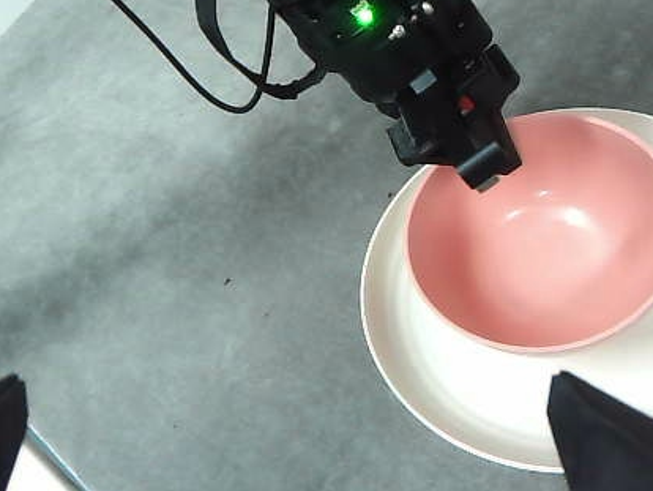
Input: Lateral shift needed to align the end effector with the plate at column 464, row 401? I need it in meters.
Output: 0.089 meters right, more or less.
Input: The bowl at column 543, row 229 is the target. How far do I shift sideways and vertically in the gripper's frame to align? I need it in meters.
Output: Move the gripper 0.140 meters right and 0.072 meters down.
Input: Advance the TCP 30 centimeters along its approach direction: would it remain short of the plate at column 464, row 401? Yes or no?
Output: no
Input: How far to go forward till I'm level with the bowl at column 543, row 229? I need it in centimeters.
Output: About 25.9 centimeters along the axis.
